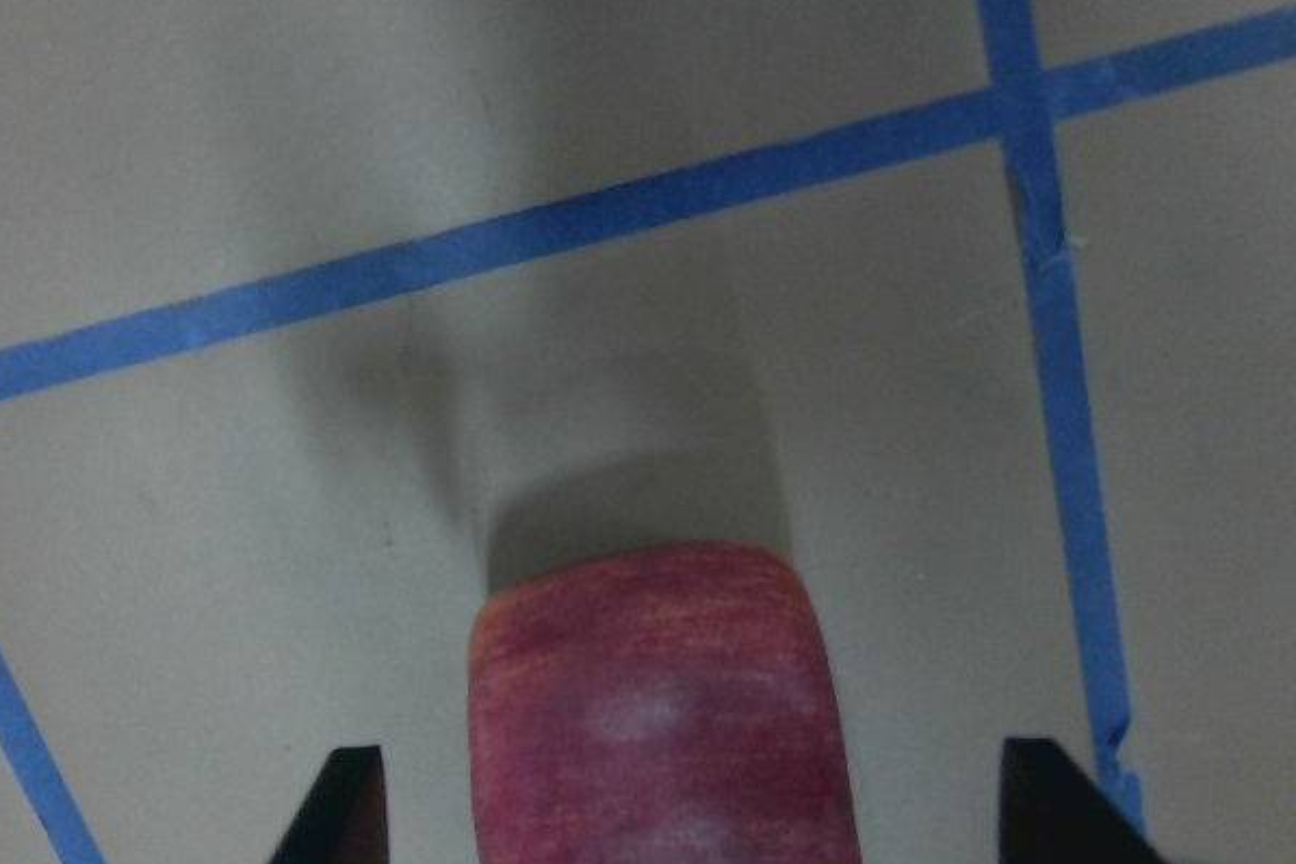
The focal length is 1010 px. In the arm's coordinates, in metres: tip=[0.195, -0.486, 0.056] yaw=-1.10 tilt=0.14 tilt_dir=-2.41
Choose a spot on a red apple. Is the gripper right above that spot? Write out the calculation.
Red apple: pixel (657, 737)
Spot straight below the gripper: (674, 699)
Gap right in the image: about -0.004 m
Gap up in the image: about -0.007 m
Image right, in the arm's axes = (cos(yaw), sin(yaw)) = (cos(-1.10), sin(-1.10)) = (0.454, -0.891)
Image up, in the arm's axes = (-sin(yaw), cos(yaw)) = (0.891, 0.454)
Move = gap right * image right + gap up * image up = -0.004 * (0.454, -0.891) + (-0.007) * (0.891, 0.454) = (-0.008, 0.000) m
New position = tip + move = (0.195, -0.486) + (-0.008, 0.000) = (0.187, -0.486) m
Length of the move = sqrt((-0.008)^2 + 0.000^2) = 0.008 m
Lined up (within 0.02 m)? 0.008 < 0.02, so yes
